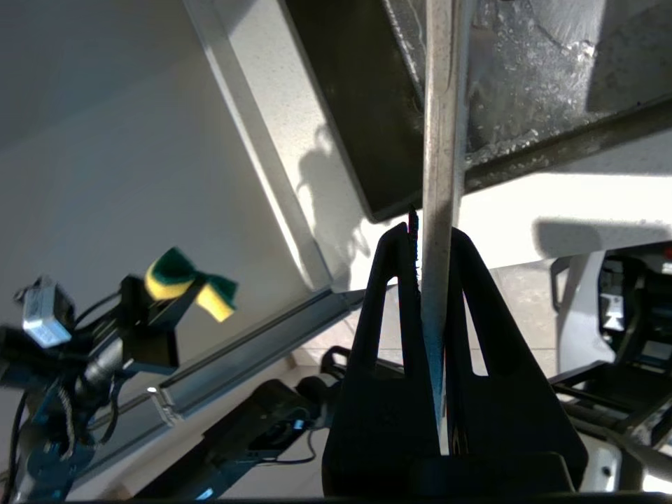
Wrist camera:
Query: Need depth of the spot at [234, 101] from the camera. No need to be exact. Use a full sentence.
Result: The camera sees the spot at [234, 101] at a depth of 850 mm.
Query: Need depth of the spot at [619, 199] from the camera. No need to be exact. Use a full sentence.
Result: The camera sees the spot at [619, 199] at a depth of 432 mm.
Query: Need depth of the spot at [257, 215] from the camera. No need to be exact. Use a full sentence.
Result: The camera sees the spot at [257, 215] at a depth of 863 mm.
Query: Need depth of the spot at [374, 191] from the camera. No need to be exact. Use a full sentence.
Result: The camera sees the spot at [374, 191] at a depth of 723 mm.
